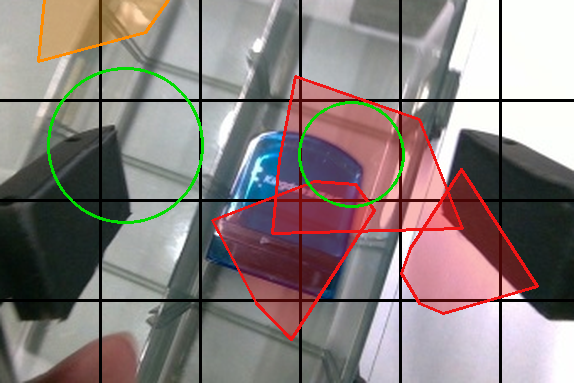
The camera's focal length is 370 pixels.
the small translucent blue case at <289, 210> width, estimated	48 mm
